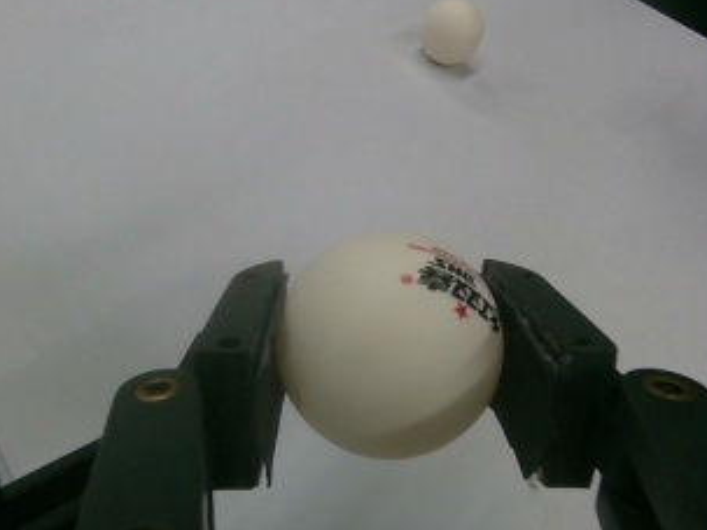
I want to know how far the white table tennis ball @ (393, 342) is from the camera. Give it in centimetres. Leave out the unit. 6.7
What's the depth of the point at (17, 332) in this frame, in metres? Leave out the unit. 0.172
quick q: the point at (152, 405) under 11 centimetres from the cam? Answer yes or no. yes
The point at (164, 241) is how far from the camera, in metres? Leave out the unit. 0.209
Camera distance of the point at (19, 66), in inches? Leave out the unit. 9.9
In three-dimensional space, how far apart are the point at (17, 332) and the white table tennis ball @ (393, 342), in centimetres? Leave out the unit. 16.3
